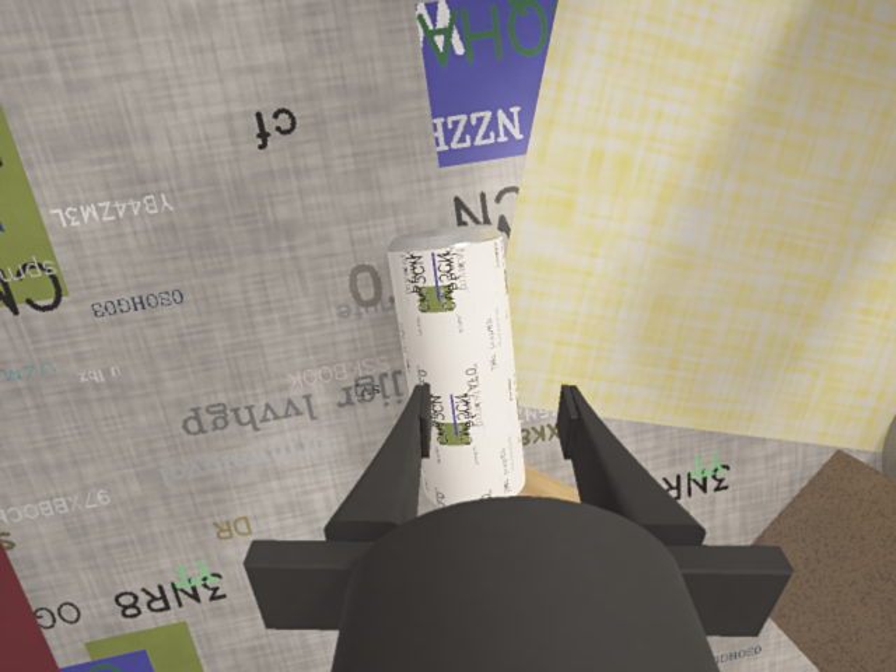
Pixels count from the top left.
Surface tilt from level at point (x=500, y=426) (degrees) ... 29 deg
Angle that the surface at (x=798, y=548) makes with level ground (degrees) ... 90 deg
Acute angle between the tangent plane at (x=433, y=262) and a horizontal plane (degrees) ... 19 deg
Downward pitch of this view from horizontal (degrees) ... 74 deg
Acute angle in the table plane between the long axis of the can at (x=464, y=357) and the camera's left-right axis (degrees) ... 83 deg
